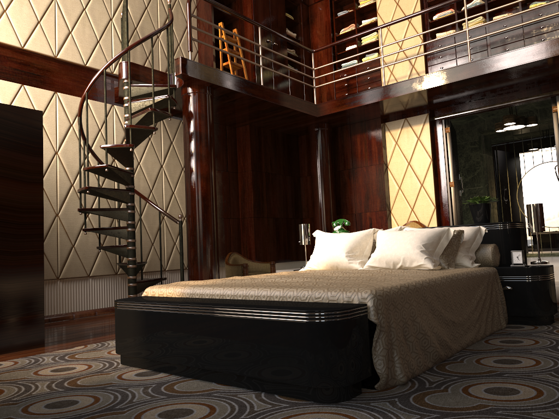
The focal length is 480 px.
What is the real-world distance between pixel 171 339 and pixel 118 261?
3.01m

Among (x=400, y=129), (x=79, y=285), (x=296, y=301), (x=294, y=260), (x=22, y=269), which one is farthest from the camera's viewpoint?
(x=294, y=260)

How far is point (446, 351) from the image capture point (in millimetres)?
2218

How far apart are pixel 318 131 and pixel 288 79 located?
0.92 meters

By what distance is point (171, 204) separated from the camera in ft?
18.1

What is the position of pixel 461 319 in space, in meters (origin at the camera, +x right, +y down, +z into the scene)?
(0.92, 0.56, 2.44)

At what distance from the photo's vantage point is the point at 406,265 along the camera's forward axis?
9.64ft

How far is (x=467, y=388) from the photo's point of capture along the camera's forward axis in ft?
5.82

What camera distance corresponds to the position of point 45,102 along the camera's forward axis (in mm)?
4506

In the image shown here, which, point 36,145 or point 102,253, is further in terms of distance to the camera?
point 102,253

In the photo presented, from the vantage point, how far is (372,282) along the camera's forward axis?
213 centimetres

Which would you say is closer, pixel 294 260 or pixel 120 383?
pixel 120 383

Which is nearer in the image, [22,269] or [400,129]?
[22,269]

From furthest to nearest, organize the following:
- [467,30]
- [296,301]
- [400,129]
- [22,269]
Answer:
[400,129], [467,30], [22,269], [296,301]

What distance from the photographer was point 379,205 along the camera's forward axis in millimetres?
6267

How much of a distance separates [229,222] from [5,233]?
133 inches

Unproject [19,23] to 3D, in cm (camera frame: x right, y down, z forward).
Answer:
(-236, -168, 438)

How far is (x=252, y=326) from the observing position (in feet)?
6.09

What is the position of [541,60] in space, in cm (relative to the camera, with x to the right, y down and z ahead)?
(247, -140, 455)

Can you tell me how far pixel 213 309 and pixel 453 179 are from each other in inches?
185

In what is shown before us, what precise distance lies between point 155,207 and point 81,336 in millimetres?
1711

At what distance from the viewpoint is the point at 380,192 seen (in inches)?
247

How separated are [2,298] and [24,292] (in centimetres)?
13
